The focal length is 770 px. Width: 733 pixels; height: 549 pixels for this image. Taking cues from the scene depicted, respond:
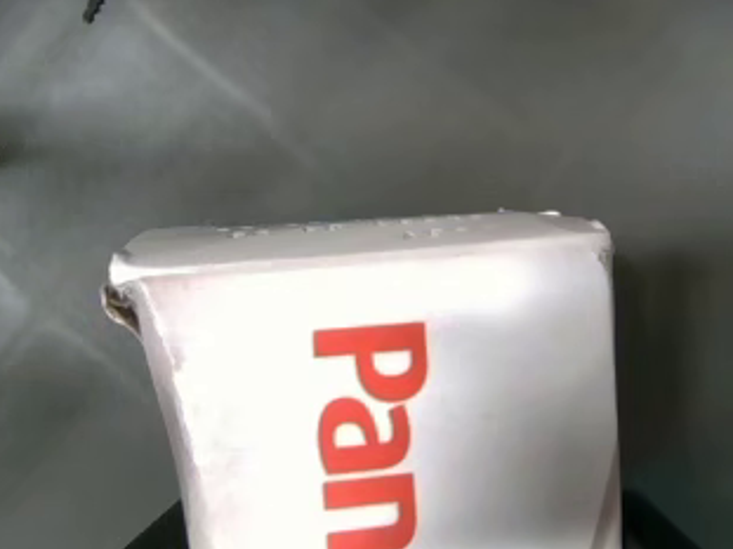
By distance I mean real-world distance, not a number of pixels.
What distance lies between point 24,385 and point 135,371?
0.014 meters

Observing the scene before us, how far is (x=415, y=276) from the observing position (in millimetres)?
71

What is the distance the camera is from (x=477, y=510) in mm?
73

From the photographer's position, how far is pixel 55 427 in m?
0.100

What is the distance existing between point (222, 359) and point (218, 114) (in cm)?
3.9

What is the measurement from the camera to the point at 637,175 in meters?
0.098

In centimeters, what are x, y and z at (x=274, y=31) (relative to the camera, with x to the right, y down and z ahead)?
(-1.1, -3.1, 9.7)

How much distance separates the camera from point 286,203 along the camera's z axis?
0.097 metres

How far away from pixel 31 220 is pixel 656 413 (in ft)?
0.276

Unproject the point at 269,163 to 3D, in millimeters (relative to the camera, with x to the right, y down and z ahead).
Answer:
(-12, -14, 98)

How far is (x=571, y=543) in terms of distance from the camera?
0.074 meters

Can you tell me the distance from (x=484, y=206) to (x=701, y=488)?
1.89 inches

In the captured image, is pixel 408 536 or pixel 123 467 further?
pixel 123 467

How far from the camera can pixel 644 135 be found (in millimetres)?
97

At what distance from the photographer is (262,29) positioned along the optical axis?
0.319 feet

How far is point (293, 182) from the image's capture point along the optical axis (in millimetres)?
97

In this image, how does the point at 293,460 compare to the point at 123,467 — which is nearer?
the point at 293,460

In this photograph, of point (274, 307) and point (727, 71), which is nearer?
point (274, 307)

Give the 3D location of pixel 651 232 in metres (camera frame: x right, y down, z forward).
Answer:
(0.038, -0.006, 0.098)

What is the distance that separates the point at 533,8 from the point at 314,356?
5.5 centimetres

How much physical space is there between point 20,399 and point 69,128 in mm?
35
